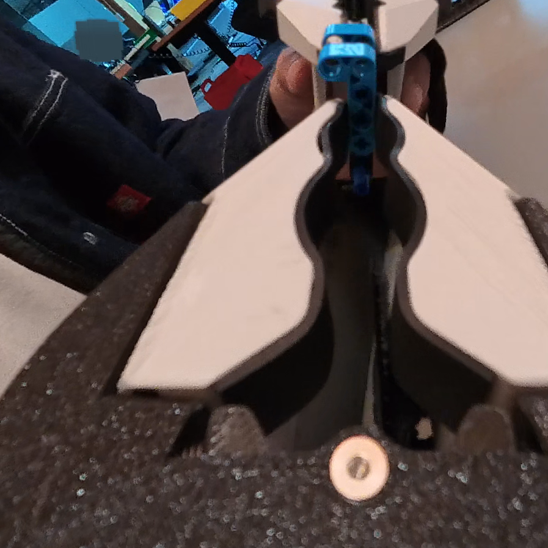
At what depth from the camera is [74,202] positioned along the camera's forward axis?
369mm

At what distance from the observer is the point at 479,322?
7.1 centimetres

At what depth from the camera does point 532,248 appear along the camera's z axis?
7.8 centimetres

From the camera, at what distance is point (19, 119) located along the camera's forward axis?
0.331m

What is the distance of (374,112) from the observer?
0.130m

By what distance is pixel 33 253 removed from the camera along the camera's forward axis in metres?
0.329

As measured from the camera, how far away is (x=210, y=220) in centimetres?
9.4

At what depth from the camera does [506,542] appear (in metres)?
0.050
